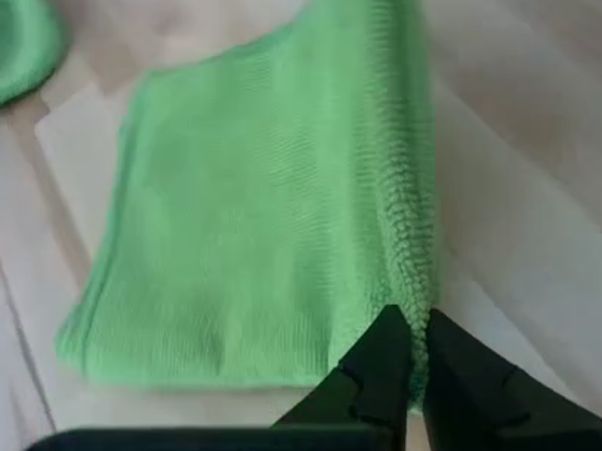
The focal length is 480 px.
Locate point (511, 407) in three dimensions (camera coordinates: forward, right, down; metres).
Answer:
(0.058, 0.027, 0.024)

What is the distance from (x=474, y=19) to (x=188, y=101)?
0.450 feet

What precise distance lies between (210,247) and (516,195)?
124 millimetres

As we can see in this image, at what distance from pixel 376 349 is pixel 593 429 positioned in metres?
0.05

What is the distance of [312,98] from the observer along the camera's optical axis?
0.20 meters

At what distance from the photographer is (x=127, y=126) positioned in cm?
25.6

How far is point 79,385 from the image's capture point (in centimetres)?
21.5

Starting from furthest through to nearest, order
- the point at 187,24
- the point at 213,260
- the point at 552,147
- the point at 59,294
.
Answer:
1. the point at 187,24
2. the point at 59,294
3. the point at 213,260
4. the point at 552,147

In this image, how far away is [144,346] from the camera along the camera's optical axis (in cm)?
20.1

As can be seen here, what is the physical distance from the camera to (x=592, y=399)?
0.14 meters

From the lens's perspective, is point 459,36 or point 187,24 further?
point 187,24

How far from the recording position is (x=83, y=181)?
25.9cm

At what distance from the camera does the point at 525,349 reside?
151mm

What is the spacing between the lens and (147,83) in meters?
0.26

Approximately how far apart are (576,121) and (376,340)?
141mm

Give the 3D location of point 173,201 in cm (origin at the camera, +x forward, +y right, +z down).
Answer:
(22.2, -5.5, -1.0)

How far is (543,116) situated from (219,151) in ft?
0.45

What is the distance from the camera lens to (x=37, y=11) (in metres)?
0.30

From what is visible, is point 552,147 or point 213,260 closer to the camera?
point 552,147

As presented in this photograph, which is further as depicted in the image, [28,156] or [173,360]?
[28,156]

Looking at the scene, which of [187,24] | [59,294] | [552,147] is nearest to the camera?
[552,147]

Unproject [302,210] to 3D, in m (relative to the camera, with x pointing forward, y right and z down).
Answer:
(0.185, 0.001, -0.006)

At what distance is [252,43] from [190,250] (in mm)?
108
